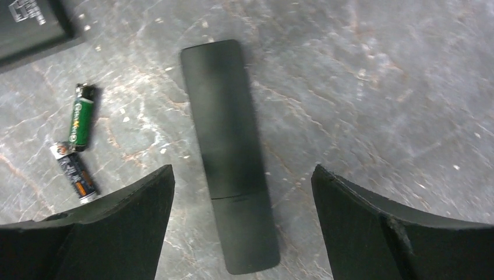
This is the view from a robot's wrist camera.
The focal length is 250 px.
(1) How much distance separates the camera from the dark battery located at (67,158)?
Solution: ~15.8 centimeters
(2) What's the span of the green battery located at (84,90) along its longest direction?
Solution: ~4.3 centimeters
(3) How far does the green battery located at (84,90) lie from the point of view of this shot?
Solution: ~15.4 centimeters
